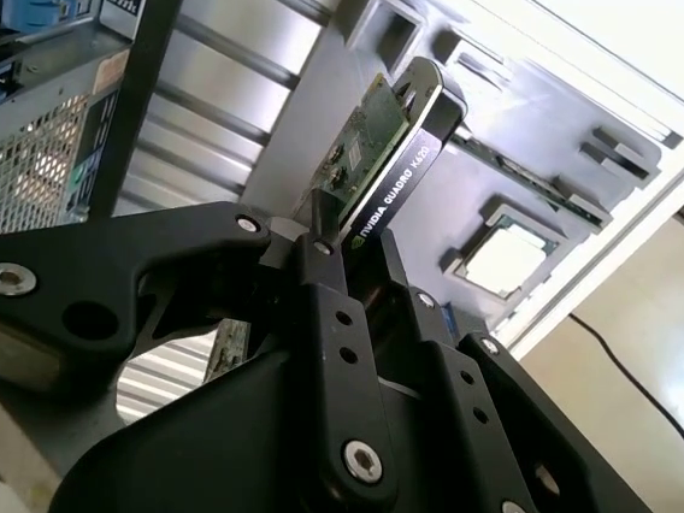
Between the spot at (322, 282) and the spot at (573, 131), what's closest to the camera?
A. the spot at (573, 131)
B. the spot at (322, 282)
B
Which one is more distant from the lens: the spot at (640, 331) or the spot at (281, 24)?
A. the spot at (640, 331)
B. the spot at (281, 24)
A
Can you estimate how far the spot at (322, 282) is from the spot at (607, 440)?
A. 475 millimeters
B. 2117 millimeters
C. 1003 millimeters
B
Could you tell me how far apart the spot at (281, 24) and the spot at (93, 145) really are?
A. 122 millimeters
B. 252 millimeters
A
